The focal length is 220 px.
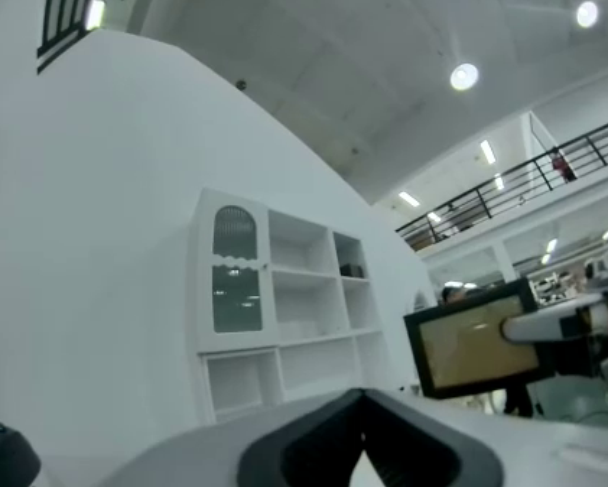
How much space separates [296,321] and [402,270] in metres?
1.537

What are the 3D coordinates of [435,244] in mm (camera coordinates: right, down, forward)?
(2826, -49, 4202)

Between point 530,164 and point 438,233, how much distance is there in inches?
100.88

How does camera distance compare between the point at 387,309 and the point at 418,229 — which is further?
the point at 418,229

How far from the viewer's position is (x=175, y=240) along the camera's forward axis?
106.8 centimetres

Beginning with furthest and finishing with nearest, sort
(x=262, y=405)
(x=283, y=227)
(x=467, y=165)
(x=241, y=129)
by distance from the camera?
1. (x=467, y=165)
2. (x=241, y=129)
3. (x=283, y=227)
4. (x=262, y=405)

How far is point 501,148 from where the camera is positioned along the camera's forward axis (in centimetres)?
406.2

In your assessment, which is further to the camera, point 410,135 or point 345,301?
point 410,135

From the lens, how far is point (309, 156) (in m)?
2.098

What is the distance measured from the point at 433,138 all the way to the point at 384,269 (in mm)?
4359

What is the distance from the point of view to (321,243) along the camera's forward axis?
1.354 m

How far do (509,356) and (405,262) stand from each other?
2.450 m

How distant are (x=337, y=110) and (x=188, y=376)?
534.8cm

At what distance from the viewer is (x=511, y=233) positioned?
3039 millimetres

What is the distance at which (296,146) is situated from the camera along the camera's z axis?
2.039 meters

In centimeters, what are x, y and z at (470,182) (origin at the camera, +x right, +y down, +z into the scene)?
(420.1, -177.9, 467.9)

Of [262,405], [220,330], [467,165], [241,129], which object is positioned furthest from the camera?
[467,165]

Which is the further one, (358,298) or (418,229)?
(418,229)

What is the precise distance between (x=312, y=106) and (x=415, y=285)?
168.65 inches

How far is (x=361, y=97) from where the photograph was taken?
4376mm

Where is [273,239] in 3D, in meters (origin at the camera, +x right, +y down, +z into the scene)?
(-0.189, -0.029, 1.389)

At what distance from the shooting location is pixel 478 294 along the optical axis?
0.183 meters

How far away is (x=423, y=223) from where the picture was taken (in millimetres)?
4806
